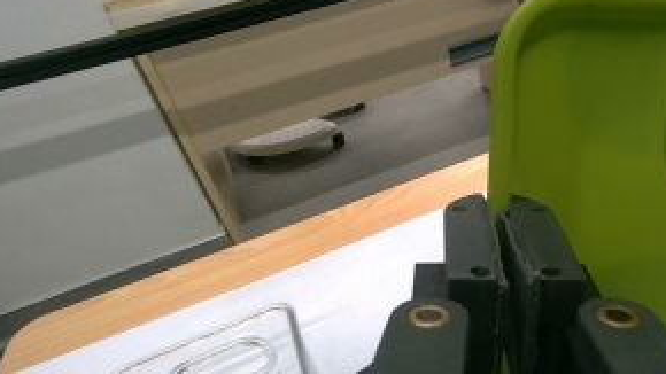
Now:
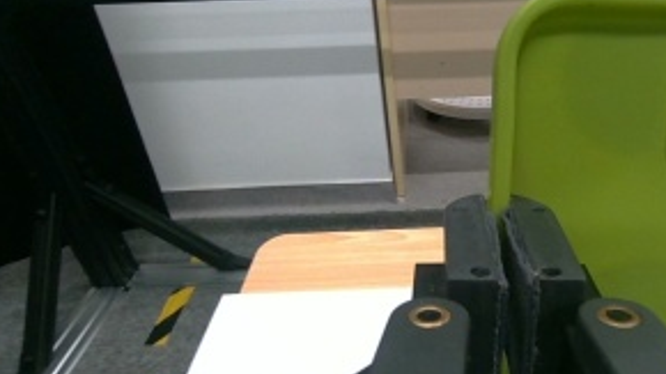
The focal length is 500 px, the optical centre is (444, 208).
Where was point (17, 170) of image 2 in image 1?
out of view
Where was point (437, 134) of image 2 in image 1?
[264, 175]
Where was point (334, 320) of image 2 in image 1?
[84, 372]
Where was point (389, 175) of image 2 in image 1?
[220, 230]
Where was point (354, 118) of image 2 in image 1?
[161, 185]
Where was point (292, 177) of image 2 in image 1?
[115, 265]
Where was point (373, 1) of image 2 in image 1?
[136, 65]
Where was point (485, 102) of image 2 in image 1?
[300, 131]
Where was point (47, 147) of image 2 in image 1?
out of view
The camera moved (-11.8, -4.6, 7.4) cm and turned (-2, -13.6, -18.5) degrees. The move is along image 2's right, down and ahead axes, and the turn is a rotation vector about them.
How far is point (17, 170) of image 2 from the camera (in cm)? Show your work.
In image 1: out of view, so can't triangulate
Depth ≈ 108.6 cm
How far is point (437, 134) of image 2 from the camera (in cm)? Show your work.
In image 1: (264, 175)
Lens distortion: small
Corrected for the turn = (264, 175) rotated by (2, 13.6, 18.5) degrees = (408, 125)
Shift in x = 408 - 437 = -29 px
Pixels from centre = 408 - 444 = -36 px
Depth = (focal length * move right - pixels from centre * move ahead) / shift = (500 * (-11.8) - (-36) * 7.4) / (-29) = (-5900 - (-266.4)) / (-29) = -5633.6 / (-29) = 194.3 cm
